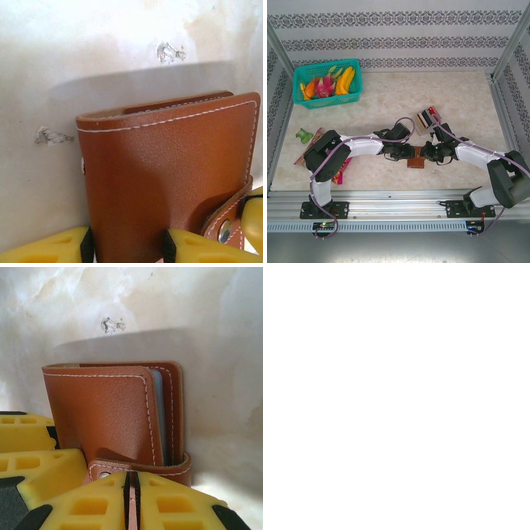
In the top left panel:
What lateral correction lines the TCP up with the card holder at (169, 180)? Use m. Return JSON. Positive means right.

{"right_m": 0.014}

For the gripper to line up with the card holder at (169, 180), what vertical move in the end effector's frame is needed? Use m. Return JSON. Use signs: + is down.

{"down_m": -0.026}

